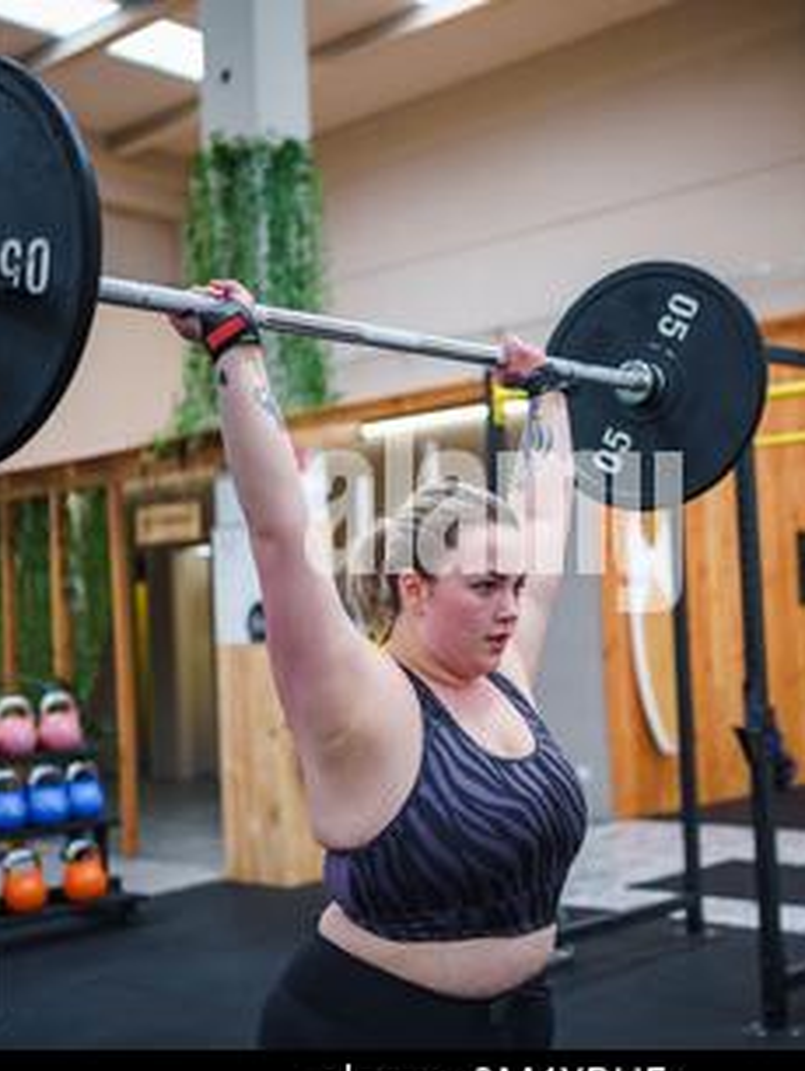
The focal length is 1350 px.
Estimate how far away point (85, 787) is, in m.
4.750
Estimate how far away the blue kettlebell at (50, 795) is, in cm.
465.2
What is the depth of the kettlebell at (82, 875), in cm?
445.7
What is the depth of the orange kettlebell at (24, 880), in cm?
439.8
